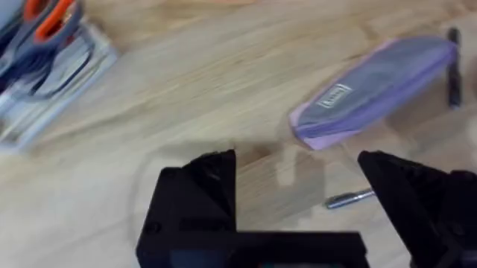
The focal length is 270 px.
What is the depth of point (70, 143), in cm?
37.8
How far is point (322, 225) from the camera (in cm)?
38.6
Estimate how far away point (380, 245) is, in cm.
38.8
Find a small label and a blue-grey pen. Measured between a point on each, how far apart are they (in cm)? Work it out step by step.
Small label: at (340, 90), depth ≈ 35.0 cm
Blue-grey pen: at (337, 201), depth ≈ 38.3 cm
Difference across the image ≈ 15.1 cm
Depth difference = 38.3 - 35.0 = 3.3 cm
Straight-line distance = √(difference across the image² + depth difference²) = √(15.1² + 3.3²) = 15.5 cm
